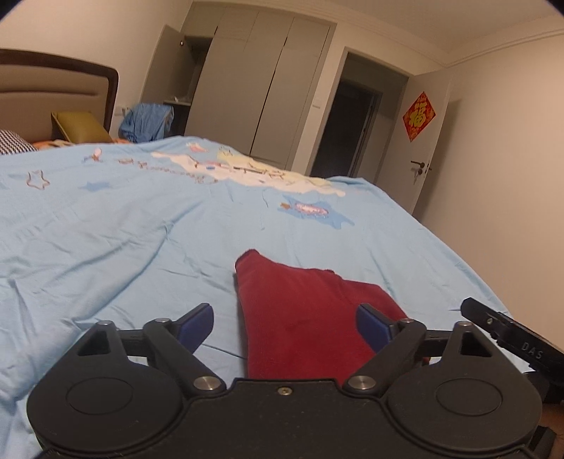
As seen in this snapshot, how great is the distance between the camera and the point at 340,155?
4150mm

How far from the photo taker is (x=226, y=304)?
330 millimetres

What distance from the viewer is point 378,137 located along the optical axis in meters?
3.651

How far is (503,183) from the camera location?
1429 millimetres

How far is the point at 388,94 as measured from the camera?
3.336m

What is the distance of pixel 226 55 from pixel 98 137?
6.034 feet

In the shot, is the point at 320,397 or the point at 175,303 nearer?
the point at 320,397

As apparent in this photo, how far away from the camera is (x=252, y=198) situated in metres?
0.811

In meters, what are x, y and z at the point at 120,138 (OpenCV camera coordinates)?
(-1.643, -1.028, 2.050)

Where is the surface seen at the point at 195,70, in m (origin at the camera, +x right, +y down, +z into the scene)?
(-1.244, -2.329, 2.845)

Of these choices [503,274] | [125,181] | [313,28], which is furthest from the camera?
[313,28]

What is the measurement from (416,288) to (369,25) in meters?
3.103

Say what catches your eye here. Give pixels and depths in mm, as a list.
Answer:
- light blue bedspread (123, 240): 355 mm
- dark red small garment (303, 311): 307 mm

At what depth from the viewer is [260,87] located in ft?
8.061

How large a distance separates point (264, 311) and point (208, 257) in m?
0.178

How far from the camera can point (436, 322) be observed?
425 millimetres

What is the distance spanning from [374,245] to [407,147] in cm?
208.6
